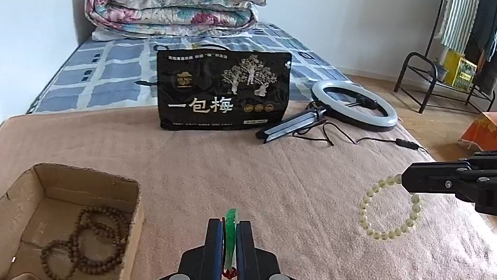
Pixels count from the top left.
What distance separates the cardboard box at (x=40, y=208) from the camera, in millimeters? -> About 304 millimeters.
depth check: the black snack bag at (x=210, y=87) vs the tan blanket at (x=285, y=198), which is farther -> The black snack bag.
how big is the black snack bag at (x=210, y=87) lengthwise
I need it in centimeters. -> About 23.6 centimeters.
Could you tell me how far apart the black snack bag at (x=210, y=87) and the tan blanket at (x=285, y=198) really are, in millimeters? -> About 225 millimeters.
